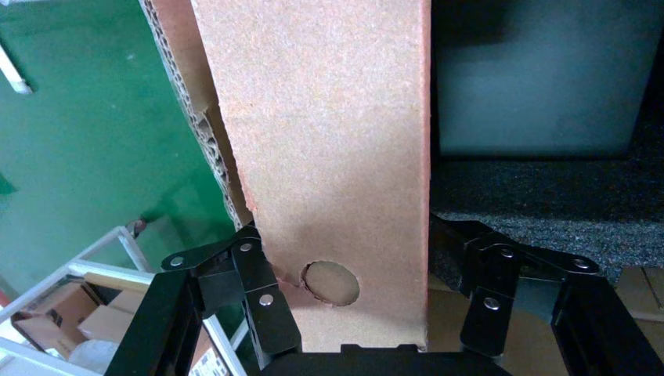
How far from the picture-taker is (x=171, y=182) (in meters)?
1.540

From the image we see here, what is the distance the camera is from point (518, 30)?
0.275 meters

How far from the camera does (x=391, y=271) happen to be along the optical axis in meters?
0.120

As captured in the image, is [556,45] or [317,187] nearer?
[317,187]

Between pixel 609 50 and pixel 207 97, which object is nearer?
pixel 207 97

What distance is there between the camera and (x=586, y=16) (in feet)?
0.845

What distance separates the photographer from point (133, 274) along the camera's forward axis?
50.31 inches

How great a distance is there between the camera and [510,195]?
299 millimetres

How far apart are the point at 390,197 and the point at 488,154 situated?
28.0cm

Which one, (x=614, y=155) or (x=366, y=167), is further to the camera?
(x=614, y=155)

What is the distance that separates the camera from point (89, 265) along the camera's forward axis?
1.373 m

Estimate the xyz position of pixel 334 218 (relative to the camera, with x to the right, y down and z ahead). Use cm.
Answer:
(0.1, 0.9, 11.5)

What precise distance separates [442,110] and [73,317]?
1545 mm

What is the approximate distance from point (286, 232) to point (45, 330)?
5.239 feet

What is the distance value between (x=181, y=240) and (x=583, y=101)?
1868 mm

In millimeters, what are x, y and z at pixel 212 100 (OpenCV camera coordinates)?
(-47, -36, 133)

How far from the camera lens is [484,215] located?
0.286 metres

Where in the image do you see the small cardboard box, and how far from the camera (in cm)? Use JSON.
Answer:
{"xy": [329, 156], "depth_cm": 10.5}
